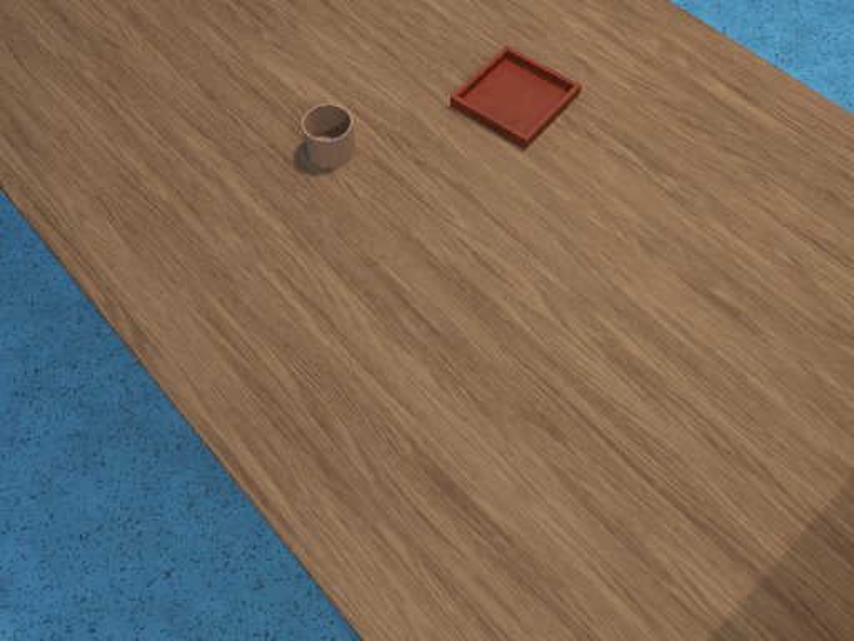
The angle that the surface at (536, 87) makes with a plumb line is 90 degrees.
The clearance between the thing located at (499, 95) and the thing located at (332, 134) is 0.135m.
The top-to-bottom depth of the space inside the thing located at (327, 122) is 0.043m.
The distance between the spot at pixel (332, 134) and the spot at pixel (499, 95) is 0.221m.
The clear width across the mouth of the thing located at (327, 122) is 0.056m.
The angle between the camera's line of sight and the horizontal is 60 degrees.
